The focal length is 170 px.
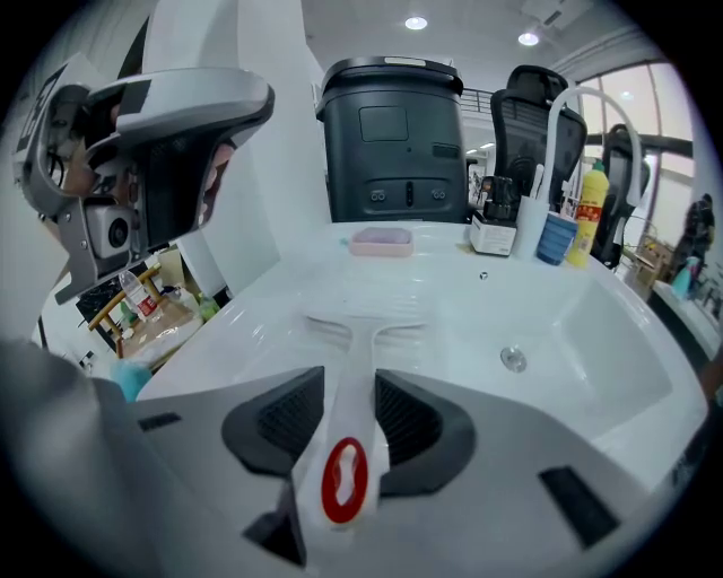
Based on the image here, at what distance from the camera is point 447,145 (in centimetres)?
44.6

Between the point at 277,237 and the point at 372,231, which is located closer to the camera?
the point at 277,237

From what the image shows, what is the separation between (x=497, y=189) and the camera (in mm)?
208

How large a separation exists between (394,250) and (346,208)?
0.391 meters

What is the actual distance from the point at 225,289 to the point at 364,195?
1061mm

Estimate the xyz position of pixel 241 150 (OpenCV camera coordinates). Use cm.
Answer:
(-16.4, -19.6, 17.6)

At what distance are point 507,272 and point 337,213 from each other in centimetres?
56.7

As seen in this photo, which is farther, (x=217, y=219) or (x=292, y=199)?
(x=292, y=199)

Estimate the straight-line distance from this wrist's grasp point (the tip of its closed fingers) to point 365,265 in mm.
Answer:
197

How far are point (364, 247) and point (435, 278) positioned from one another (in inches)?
5.27

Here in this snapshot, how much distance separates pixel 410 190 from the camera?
534 mm

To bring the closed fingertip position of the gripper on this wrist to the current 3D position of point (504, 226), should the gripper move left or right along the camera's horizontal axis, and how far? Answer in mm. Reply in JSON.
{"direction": "right", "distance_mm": 248}

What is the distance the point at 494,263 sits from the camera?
24.3cm

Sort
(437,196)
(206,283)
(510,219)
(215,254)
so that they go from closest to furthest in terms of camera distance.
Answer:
(510,219) < (215,254) < (437,196) < (206,283)

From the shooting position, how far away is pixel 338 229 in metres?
0.386

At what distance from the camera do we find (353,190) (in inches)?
21.66

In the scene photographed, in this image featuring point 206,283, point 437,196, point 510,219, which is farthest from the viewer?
point 206,283

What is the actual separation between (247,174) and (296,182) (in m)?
0.110

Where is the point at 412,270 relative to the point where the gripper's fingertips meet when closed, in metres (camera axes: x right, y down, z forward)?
(0.096, -0.080, 0.152)

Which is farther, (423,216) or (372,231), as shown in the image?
(423,216)

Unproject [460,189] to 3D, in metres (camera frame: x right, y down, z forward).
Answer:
(0.395, -0.376, 0.536)

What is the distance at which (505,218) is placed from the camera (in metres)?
0.221

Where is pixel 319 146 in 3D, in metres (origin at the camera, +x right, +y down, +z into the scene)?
(-0.090, -0.346, 0.341)

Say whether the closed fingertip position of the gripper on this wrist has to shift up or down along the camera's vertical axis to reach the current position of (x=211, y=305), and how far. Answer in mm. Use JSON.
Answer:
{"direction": "down", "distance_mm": 49}

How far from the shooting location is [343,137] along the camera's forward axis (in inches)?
17.89

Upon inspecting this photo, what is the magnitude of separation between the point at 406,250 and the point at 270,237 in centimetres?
22.8

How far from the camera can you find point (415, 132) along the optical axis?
0.427 meters
